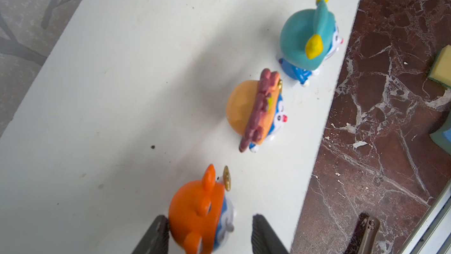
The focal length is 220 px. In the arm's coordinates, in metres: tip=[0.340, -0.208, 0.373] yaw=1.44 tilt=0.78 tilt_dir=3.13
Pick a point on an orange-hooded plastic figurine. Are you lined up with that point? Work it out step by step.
Orange-hooded plastic figurine: pixel (193, 209)
Going straight down, the gripper lands at: (208, 228)
Offset right in the picture ≈ -0.004 m
Offset up in the picture ≈ 0.009 m
Picture right, in the arm's axes = (cos(yaw), sin(yaw)) = (cos(1.44), sin(1.44)) = (0.130, 0.991)
Picture up, in the arm's axes = (-sin(yaw), cos(yaw)) = (-0.991, 0.130)
Move = offset right × picture right + offset up × picture up = -0.004 × (0.130, 0.991) + 0.009 × (-0.991, 0.130) = (-0.009, -0.003) m
Goal = tip + move = (0.340, -0.208) + (-0.009, -0.003) = (0.331, -0.211) m
Length of the move = √((-0.009)² + (-0.003)²) = 0.009 m
Lined up (within 0.02 m)? 0.009 < 0.02, so yes
